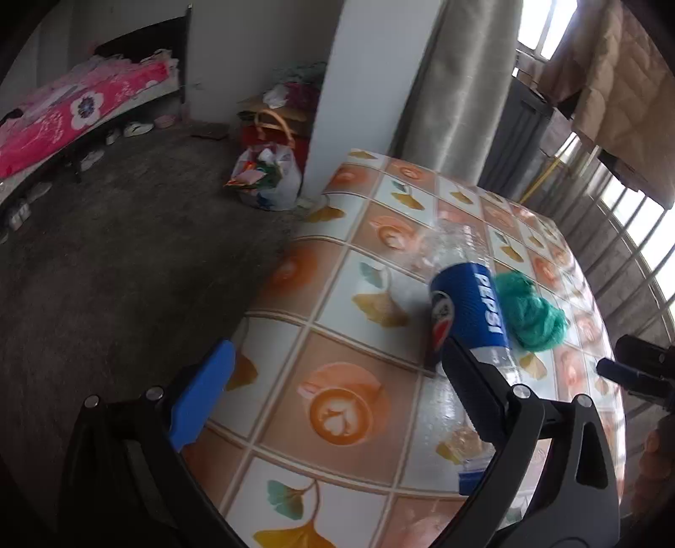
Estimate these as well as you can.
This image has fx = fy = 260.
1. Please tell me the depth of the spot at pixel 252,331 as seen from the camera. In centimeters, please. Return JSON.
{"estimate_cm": 18.7}
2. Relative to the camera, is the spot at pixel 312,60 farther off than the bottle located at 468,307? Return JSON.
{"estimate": true}
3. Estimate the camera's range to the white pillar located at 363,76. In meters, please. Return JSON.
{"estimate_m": 0.674}
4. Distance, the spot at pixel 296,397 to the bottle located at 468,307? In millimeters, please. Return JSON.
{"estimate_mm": 134}
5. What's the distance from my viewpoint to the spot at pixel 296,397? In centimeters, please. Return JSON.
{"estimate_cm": 15.5}
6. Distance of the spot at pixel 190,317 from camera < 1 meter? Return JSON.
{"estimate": true}
